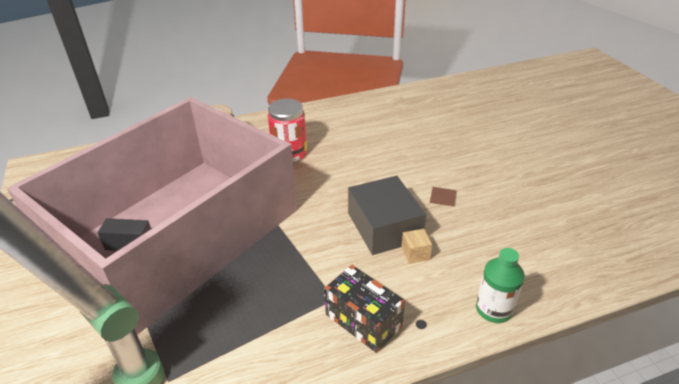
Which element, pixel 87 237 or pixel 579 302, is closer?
pixel 579 302

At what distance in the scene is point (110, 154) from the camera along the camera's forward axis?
3.342 feet

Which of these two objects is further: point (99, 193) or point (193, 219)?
point (99, 193)

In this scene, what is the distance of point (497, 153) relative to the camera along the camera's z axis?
1.245 m

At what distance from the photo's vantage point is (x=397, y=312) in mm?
819

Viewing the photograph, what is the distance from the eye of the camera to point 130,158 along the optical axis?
105.9 cm

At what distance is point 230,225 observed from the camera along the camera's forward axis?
94.0cm

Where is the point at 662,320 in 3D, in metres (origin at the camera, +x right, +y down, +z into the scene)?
(1.004, 0.399, 1.610)

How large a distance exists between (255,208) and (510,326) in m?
0.497

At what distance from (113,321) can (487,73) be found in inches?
50.11

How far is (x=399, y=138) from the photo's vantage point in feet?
4.270

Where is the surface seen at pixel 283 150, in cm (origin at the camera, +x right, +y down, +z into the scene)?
(-10.5, -7.9, 97.7)

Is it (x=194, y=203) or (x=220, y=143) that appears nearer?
(x=194, y=203)

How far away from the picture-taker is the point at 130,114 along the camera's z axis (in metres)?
2.612

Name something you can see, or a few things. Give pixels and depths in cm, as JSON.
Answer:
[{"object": "jar", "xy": [289, 125], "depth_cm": 115.5}, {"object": "box", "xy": [364, 307], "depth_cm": 80.9}, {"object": "tile", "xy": [443, 196], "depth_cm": 111.9}, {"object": "block", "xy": [416, 246], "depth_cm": 95.1}]

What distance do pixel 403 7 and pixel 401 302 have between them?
4.484 feet

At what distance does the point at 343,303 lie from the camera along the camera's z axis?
82.3cm

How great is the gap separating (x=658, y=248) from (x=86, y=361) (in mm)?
1043
